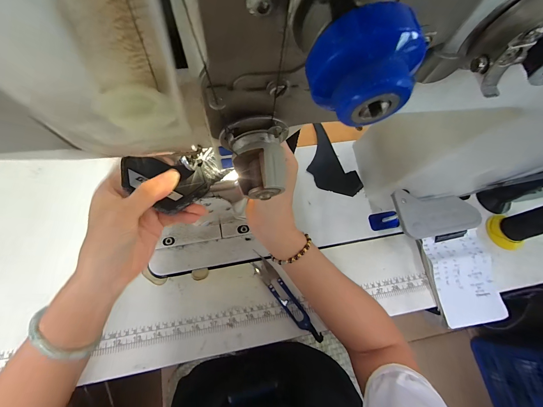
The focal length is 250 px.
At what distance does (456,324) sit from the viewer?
388 millimetres

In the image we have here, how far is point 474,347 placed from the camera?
143.9 cm

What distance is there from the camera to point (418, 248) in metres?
0.433

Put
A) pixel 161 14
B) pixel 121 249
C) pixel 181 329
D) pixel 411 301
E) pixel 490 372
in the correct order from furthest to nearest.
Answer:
1. pixel 490 372
2. pixel 411 301
3. pixel 181 329
4. pixel 121 249
5. pixel 161 14

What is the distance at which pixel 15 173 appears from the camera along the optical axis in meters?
0.420

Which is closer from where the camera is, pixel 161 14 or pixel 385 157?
pixel 161 14

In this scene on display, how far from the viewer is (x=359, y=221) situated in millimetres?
444

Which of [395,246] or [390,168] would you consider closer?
[390,168]

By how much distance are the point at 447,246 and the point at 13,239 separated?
712mm

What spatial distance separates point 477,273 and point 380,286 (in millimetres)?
170

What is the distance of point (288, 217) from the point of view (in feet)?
0.839

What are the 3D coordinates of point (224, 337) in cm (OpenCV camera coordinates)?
(-6.7, 19.0, 36.0)

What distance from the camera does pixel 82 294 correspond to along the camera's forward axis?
0.213m

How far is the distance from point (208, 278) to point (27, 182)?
0.351 metres

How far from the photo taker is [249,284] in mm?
387

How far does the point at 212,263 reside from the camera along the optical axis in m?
0.396

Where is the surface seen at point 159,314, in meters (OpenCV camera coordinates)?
(-0.161, 0.160, 0.364)

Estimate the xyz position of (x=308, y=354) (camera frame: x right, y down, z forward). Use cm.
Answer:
(7.6, 31.2, 52.2)

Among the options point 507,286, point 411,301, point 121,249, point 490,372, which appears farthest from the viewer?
point 490,372

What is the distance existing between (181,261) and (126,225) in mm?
197

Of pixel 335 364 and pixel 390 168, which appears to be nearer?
pixel 390 168

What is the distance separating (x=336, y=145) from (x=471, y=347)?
170.0 cm

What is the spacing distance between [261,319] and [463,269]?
33.8 cm
